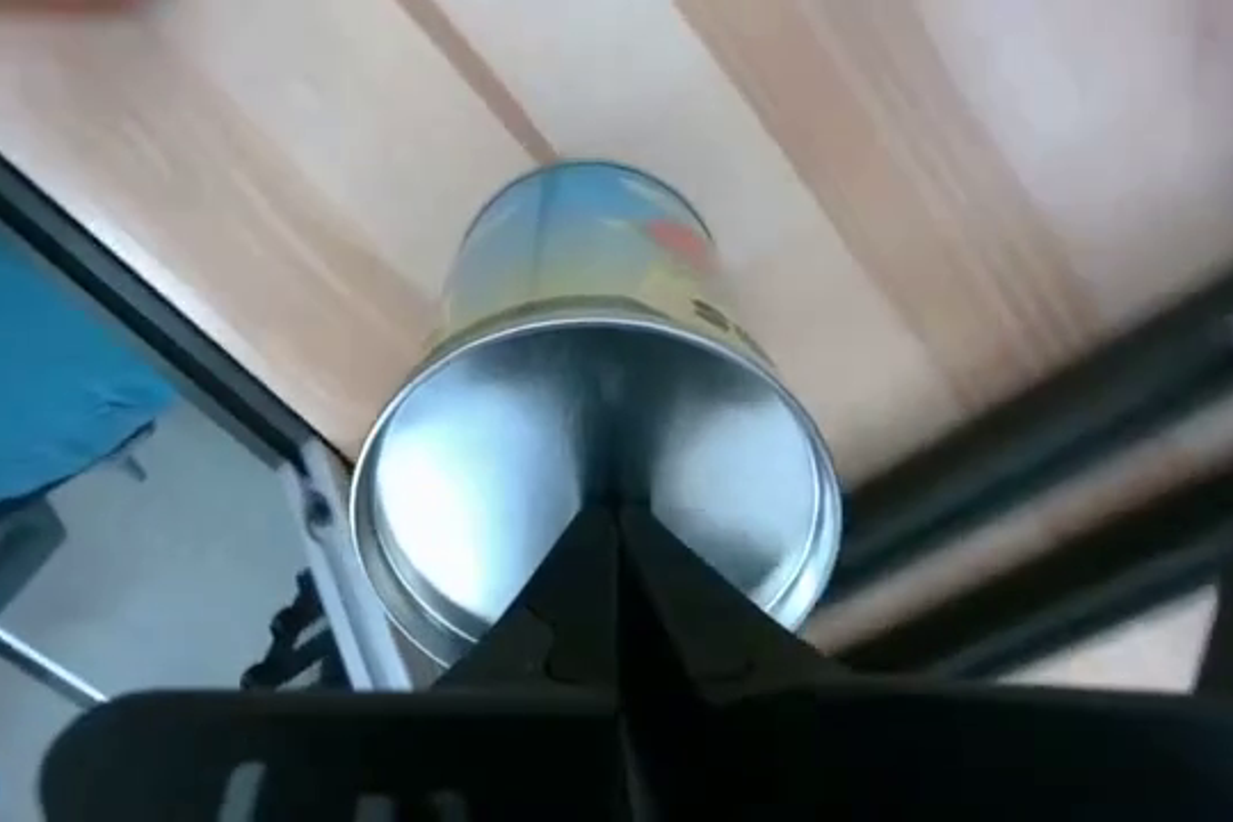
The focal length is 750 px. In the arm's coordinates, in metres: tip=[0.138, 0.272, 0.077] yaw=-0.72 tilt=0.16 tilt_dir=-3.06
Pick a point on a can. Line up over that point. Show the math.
Can: pixel (592, 391)
Going straight down, the gripper lands at: (616, 332)
Gap right in the image ≈ -0.004 m
Gap up in the image ≈ 0.021 m (measured parallel to the ground, though from here the point appears below the landing spot)
Image right, in the arm's axes = (cos(yaw), sin(yaw)) = (cos(-0.72), sin(-0.72)) = (0.752, -0.659)
Image up, in the arm's axes = (-sin(yaw), cos(yaw)) = (0.659, 0.752)
Move = gap right · image right + gap up · image up = -0.004 · (0.752, -0.659) + 0.021 · (0.659, 0.752) = (0.011, 0.018) m
New position = tip + move = (0.138, 0.272) + (0.011, 0.018) = (0.149, 0.290) m
Distance to move = √(0.011² + 0.018²) = 0.021 m
Lined up already (within 0.02 m)? 0.021 ≥ 0.02, so no
